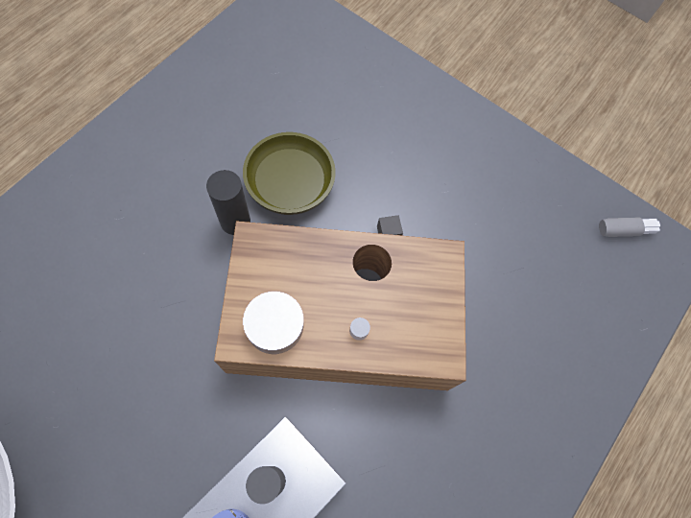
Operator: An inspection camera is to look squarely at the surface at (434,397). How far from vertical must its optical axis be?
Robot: around 0 degrees
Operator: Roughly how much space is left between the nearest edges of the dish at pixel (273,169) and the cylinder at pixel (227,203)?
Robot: around 0.9 cm
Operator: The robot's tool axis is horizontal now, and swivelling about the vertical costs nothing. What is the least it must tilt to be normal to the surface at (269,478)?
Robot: around 90 degrees
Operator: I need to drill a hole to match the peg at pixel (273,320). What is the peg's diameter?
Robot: around 4.0 cm
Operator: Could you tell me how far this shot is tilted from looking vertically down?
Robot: around 21 degrees
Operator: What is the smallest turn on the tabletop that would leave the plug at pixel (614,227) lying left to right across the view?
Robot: around 3 degrees
